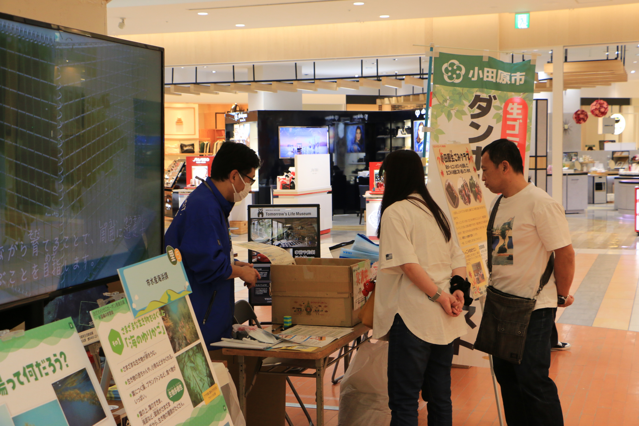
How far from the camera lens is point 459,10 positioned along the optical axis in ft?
27.4

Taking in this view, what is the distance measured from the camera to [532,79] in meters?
3.88

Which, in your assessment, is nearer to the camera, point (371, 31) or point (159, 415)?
point (159, 415)

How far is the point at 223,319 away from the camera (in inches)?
97.8

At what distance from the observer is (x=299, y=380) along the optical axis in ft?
13.4

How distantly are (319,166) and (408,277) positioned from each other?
9.44 m

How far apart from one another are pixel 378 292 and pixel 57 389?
56.5 inches

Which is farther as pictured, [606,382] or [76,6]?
[606,382]

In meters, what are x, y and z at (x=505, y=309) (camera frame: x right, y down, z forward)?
(0.84, 0.43, 2.55)

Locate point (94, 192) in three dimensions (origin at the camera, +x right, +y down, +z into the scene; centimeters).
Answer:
(-68, -6, 172)

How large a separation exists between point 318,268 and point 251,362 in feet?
1.86

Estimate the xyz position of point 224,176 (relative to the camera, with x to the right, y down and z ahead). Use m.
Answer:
(-0.42, -0.16, 2.54)

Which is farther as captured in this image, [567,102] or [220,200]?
[567,102]

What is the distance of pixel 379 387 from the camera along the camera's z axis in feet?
9.38

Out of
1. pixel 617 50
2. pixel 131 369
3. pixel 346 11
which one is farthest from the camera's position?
pixel 617 50

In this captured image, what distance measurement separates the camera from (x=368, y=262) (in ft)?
9.39

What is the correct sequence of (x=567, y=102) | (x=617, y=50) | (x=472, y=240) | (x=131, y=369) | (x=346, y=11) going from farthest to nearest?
(x=567, y=102)
(x=617, y=50)
(x=346, y=11)
(x=472, y=240)
(x=131, y=369)

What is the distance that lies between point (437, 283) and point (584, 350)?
115 inches

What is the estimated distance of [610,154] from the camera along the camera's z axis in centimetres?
1861

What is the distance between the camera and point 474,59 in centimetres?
362

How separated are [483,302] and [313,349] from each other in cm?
163

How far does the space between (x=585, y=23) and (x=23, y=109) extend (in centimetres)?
919

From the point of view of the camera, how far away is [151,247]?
6.66 feet
